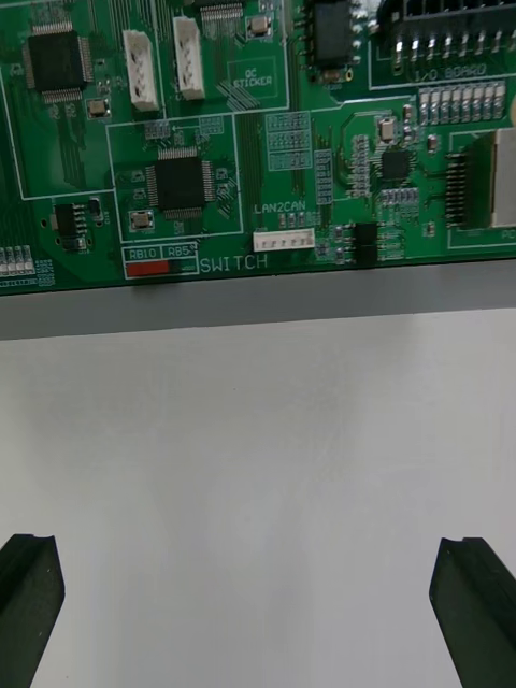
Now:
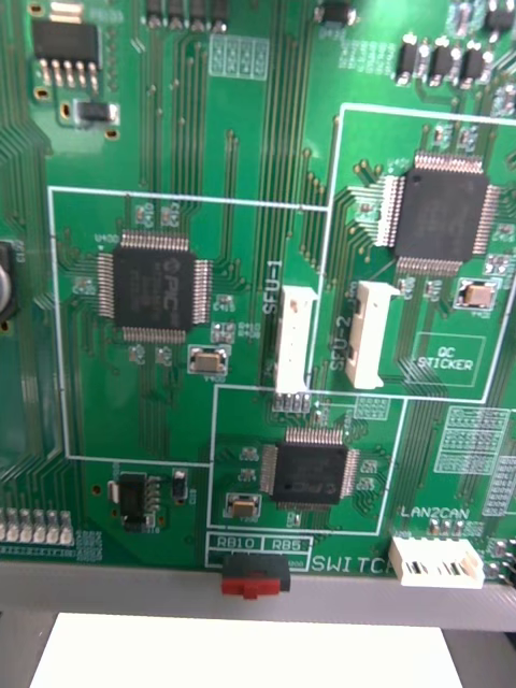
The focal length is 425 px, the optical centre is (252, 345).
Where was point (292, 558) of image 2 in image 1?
[185, 262]
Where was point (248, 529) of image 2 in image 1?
[149, 240]
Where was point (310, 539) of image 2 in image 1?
[194, 243]
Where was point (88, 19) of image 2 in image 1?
out of view
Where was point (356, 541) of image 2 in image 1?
[228, 242]
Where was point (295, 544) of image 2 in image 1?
[184, 249]
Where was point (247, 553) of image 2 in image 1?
[152, 261]
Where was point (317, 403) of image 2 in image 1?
[174, 128]
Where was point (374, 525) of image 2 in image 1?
[238, 224]
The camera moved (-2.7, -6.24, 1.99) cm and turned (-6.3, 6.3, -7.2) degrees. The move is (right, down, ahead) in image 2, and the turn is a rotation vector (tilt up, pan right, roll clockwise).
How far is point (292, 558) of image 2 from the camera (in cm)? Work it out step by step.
Match in image 1: (185, 262)
Lens distortion: small
With the camera's turn undone = (185, 262) rotated by (6.3, -6.3, 7.2) degrees = (148, 198)
Parallax in y = 198 − 558 = -360 px
Pixels from centre = 198 − 345 = -147 px
Depth = (focal length × move down − pixels from centre × move ahead) ÷ parallax = (425 × (-6.24) − (-147) × 1.99) ÷ (-360) = (-2652 − (-292.53)) ÷ (-360) = -2359.47 ÷ (-360) = 6.6 cm
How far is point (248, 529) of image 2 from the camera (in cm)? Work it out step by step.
Match in image 1: (149, 240)
Lens distortion: small
With the camera's turn undone = (149, 240) rotated by (6.3, -6.3, 7.2) degrees = (111, 168)
Parallax in y = 168 − 529 = -361 px
Pixels from centre = 168 − 345 = -177 px
Depth = (focal length × move down − pixels from centre × move ahead) ÷ parallax = (425 × (-6.24) − (-177) × 1.99) ÷ (-361) = (-2652 − (-352.23)) ÷ (-361) = -2299.77 ÷ (-361) = 6.4 cm
